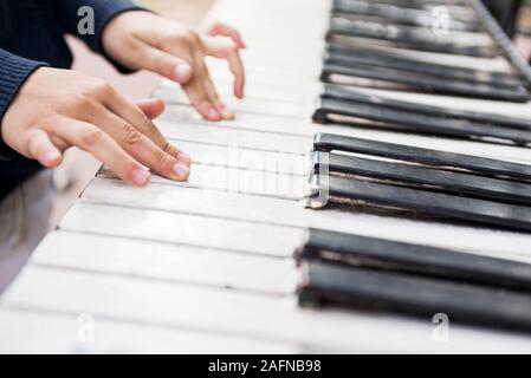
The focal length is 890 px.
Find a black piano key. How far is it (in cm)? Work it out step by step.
Location: (427, 82)
Edge pixels: (323, 67), (529, 98)
Span in the image = √((529 - 323)² + (98 - 67)²) = 208 px
Actual span ≈ 6.7 cm
Depth = focal length × actual span / span in the image = 890 × 6.7 / 208 = 28.7 cm
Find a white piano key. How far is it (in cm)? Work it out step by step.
Location: (167, 262)
Edge pixels: (39, 246), (297, 279)
Span in the image = √((297 - 39)² + (279 - 246)²) = 260 px
Actual span ≈ 5.2 cm
Depth = focal length × actual span / span in the image = 890 × 5.2 / 260 = 17.8 cm
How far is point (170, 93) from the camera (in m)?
0.262
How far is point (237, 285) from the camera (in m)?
0.175
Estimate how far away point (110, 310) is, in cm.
16.7
